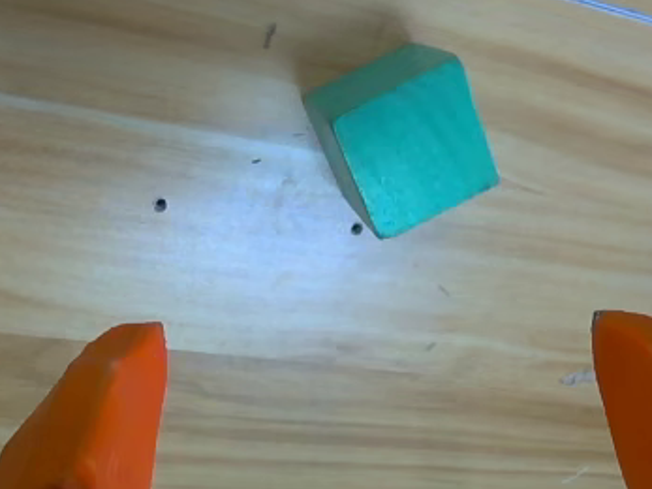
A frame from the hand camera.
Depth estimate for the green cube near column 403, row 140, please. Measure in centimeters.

about 20.9 cm

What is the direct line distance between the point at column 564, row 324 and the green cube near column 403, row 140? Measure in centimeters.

about 12.8 cm

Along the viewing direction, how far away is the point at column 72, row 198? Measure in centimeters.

about 23.5 cm

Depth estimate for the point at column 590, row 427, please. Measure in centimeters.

about 31.7 cm

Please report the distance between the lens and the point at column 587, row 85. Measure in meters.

about 0.261 m

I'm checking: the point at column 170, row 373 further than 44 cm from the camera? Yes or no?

no

